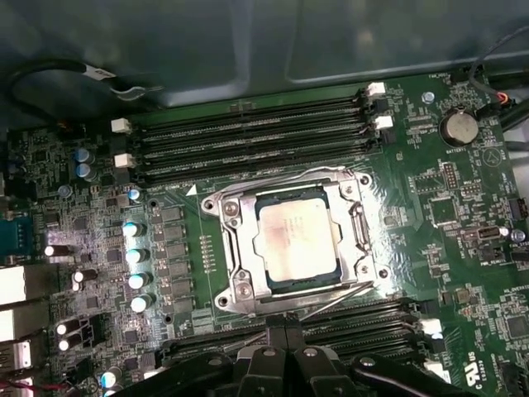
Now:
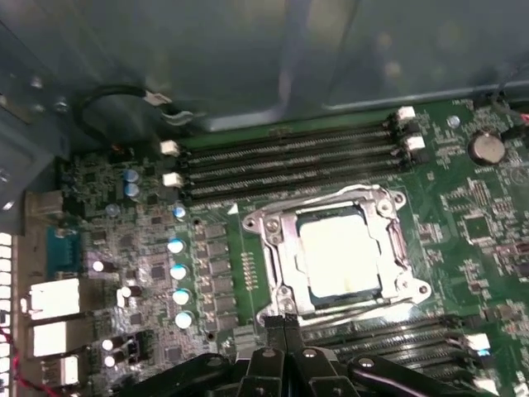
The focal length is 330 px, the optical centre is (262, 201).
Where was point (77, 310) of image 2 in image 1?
[23, 298]
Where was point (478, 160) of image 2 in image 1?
[449, 139]
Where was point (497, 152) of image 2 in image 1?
[470, 132]
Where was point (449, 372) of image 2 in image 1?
[402, 353]
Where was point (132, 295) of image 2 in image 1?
[87, 279]
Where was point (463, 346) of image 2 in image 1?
[416, 329]
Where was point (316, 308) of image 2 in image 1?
[274, 292]
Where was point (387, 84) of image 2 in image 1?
[358, 57]
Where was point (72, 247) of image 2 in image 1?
[22, 231]
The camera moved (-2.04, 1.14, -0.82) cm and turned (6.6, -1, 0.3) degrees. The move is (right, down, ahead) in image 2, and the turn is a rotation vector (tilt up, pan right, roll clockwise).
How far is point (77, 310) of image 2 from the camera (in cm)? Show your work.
Same point in image 1: (23, 298)
Lens distortion: small
Without the rotation = (23, 298) rotated by (-6.6, 1, -0.3) degrees = (23, 341)
Parallax in x = 23 − 77 = -54 px
Pixels from centre = 23 − 262 = -239 px
Depth = (focal length × move right − pixels from centre × move ahead) ÷ parallax = (330 × (-2.04) − (-239) × (-0.82)) ÷ (-54) = (-673.2 − 195.98) ÷ (-54) = -869.18 ÷ (-54) = 16.1 cm
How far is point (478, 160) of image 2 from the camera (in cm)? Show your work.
Same point in image 1: (449, 139)
Lens distortion: small
Without the rotation = (449, 139) rotated by (-6.6, 1, -0.3) degrees = (454, 176)
Parallax in x = 454 − 478 = -24 px
Pixels from centre = 454 − 262 = 192 px
Depth = (focal length × move right − pixels from centre × move ahead) ÷ parallax = (330 × (-2.04) − 192 × (-0.82)) ÷ (-24) = (-673.2 − (-157.44)) ÷ (-24) = -515.76 ÷ (-24) = 21.5 cm
